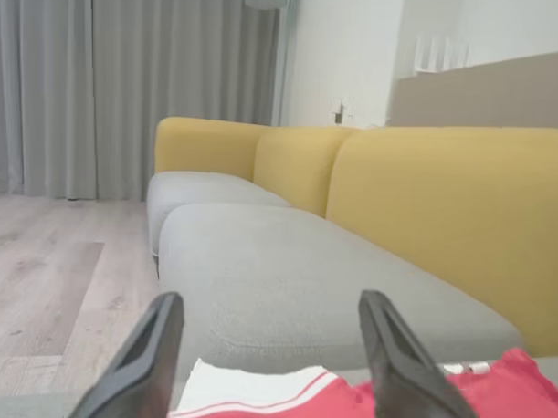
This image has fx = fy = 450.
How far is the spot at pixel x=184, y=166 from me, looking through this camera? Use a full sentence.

The range from the camera to the spot at pixel x=184, y=166 is 2783 millimetres.

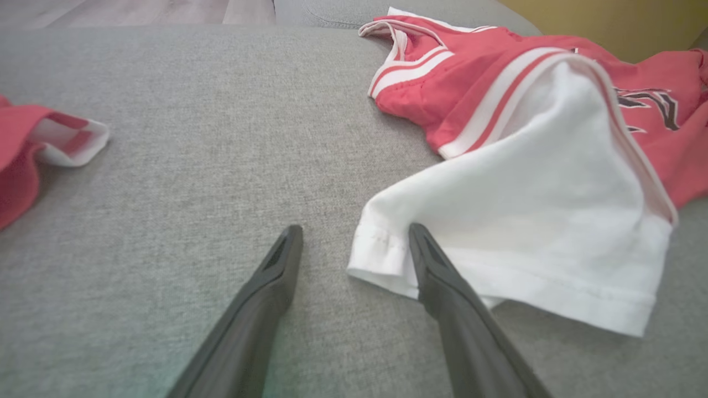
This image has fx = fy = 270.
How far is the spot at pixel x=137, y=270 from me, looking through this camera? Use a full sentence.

The range from the camera to the spot at pixel x=137, y=270 is 87 millimetres.

